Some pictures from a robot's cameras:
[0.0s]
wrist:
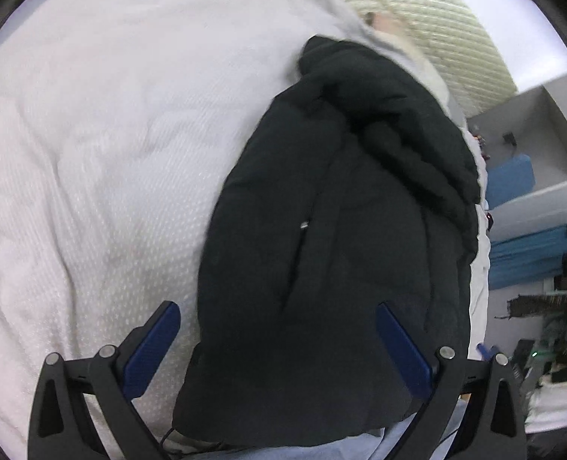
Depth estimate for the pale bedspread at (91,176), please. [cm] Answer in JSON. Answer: {"answer_cm": 12.9}
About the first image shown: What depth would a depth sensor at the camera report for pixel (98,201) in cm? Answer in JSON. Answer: {"answer_cm": 12.9}
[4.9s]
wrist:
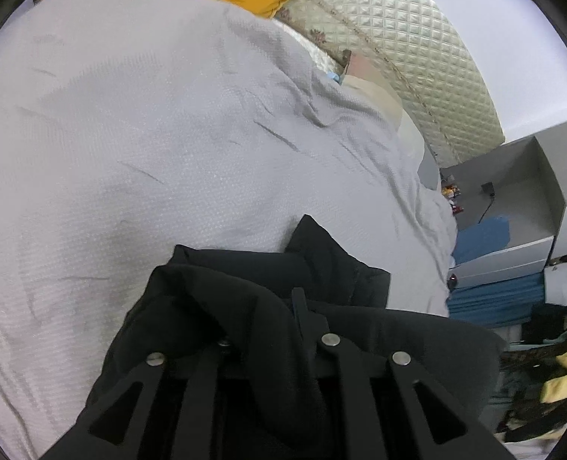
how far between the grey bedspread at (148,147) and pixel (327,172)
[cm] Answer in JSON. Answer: {"answer_cm": 30.6}
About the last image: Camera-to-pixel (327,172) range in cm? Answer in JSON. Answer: {"answer_cm": 41.6}
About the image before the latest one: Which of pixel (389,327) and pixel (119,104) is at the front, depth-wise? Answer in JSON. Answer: {"answer": "pixel (389,327)"}
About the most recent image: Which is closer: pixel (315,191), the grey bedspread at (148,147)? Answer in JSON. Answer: {"answer": "grey bedspread at (148,147)"}
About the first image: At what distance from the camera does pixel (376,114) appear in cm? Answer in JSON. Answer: {"answer_cm": 24.3}
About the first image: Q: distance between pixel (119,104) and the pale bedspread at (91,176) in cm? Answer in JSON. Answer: {"answer_cm": 8.0}
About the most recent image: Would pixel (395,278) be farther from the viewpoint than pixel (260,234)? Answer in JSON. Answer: {"answer": true}
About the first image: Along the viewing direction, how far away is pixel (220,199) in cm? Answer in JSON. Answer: {"answer_cm": 17.9}
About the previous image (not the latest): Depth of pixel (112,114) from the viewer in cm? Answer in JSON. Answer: {"answer_cm": 14.6}
